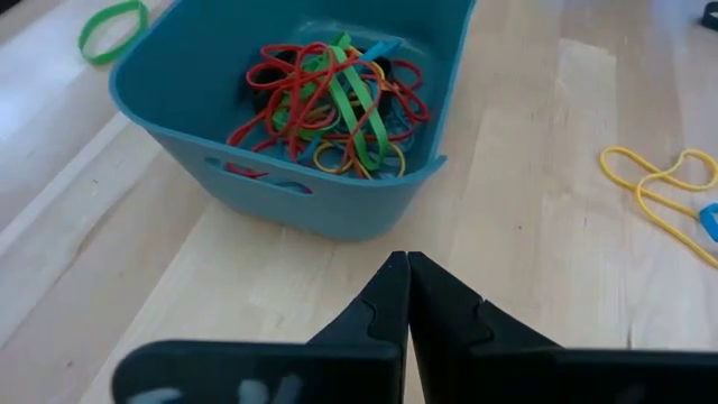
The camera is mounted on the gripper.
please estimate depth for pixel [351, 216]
164 millimetres
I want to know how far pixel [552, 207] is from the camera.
225 millimetres
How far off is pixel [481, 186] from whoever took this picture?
229 millimetres
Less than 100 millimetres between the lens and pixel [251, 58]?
Nope
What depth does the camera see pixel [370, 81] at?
219 millimetres
